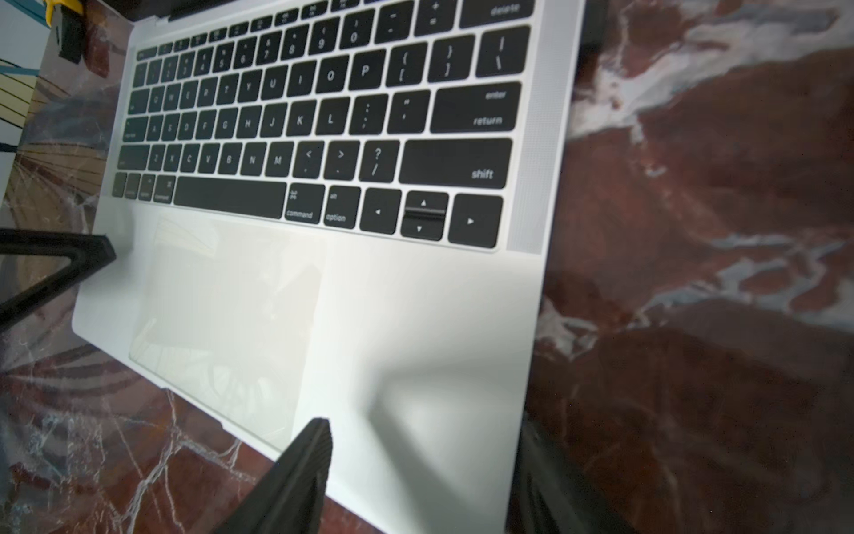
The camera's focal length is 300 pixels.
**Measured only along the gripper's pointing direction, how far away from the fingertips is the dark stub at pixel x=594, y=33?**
5.0 centimetres

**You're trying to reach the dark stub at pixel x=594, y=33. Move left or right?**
right

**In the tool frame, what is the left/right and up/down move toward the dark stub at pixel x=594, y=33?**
right 5.3 centimetres / up 10.6 centimetres

